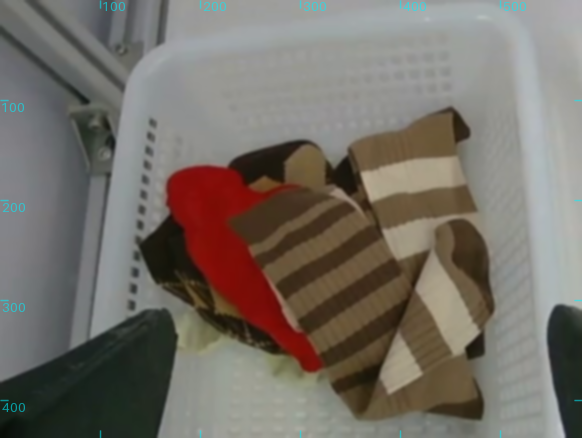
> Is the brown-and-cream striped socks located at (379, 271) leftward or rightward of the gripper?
Right.
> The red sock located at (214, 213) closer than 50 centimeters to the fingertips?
Yes.
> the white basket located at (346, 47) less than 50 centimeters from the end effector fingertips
Yes.
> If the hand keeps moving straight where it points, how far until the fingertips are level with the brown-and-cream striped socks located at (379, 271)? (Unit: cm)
16.2 centimeters.
